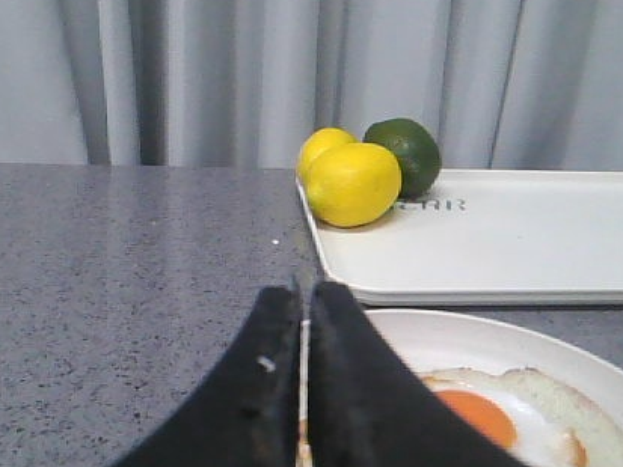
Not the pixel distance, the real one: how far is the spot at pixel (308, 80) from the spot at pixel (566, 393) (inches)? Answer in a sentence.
The vector from the spot at pixel (308, 80) to the spot at pixel (566, 393) has a length of 18.1 inches.
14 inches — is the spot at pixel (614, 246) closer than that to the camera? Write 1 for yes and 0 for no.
0
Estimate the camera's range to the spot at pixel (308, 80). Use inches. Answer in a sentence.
The camera is separated from the spot at pixel (308, 80) by 28.3 inches.
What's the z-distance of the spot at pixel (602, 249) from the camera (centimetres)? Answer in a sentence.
The range from the camera to the spot at pixel (602, 249) is 55.3 centimetres.
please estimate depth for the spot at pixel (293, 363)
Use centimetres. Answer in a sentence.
The z-distance from the camera to the spot at pixel (293, 363) is 10.1 centimetres.
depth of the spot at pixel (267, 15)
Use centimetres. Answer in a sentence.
The spot at pixel (267, 15) has a depth from the camera of 70.6 centimetres.
